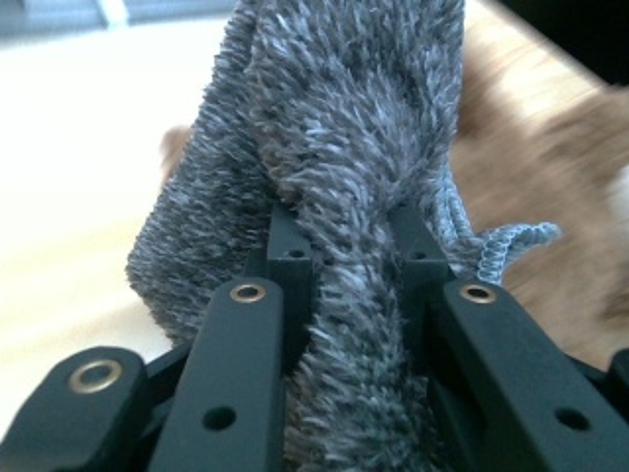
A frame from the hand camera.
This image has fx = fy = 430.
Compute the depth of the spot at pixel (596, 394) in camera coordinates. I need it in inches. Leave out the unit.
2.1
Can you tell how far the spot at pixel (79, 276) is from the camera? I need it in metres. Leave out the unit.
0.239
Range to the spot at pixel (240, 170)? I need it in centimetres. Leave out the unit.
11.7
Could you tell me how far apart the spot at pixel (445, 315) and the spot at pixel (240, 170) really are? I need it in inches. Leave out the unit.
2.7
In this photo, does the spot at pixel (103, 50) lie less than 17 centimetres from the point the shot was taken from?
Nope
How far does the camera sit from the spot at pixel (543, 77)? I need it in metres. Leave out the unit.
0.468
